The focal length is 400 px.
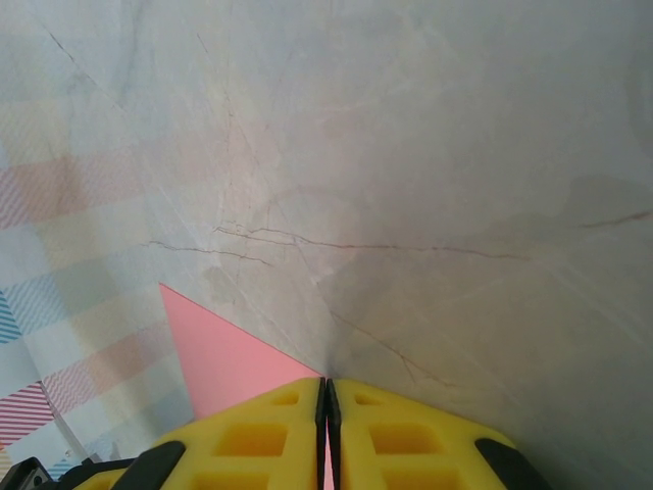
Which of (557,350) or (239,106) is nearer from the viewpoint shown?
(557,350)

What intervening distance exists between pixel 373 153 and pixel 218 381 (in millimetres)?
105

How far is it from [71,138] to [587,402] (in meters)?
0.178

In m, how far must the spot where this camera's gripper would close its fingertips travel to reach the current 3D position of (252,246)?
0.039

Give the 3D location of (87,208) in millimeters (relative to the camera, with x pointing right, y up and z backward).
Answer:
(-101, 16, -171)

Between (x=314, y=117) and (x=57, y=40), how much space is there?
115mm

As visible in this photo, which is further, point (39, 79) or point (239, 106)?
point (39, 79)

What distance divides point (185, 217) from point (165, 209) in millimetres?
11

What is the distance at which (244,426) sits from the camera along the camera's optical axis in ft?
0.226

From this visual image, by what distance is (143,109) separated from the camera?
0.355 feet

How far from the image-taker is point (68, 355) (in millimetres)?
344

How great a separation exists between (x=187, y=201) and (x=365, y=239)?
0.060 meters

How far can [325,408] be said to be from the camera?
0.085 meters

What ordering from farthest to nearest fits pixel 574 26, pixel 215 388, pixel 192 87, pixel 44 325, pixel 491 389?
pixel 44 325 > pixel 215 388 > pixel 192 87 > pixel 491 389 > pixel 574 26

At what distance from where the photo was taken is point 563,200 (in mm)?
48

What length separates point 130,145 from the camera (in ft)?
0.398

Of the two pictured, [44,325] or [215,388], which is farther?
[44,325]

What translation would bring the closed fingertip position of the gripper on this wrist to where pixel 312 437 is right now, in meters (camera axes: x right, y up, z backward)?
(-0.003, 0.005, 0.029)

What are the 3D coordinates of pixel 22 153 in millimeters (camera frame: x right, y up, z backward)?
(-160, 50, -212)

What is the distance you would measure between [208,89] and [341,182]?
0.039m

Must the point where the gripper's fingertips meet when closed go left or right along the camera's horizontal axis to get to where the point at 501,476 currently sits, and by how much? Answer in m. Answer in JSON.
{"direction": "right", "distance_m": 0.023}

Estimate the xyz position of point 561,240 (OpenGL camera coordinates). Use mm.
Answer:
(30, 1, -49)

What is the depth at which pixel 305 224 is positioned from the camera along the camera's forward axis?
80 mm

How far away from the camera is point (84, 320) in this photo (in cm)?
25.2

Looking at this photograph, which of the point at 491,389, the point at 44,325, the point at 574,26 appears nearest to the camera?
the point at 574,26

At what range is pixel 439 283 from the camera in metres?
0.064

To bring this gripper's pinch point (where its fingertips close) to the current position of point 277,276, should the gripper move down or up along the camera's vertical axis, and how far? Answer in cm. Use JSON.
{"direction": "up", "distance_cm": 2.8}
